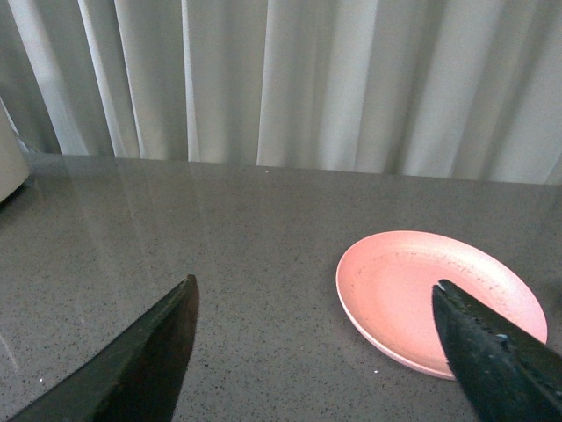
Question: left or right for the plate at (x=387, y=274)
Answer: I'm going with right.

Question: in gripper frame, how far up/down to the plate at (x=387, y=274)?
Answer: Go 8.8 in down.

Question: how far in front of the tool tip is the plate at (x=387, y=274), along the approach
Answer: Estimated 11.0 in.

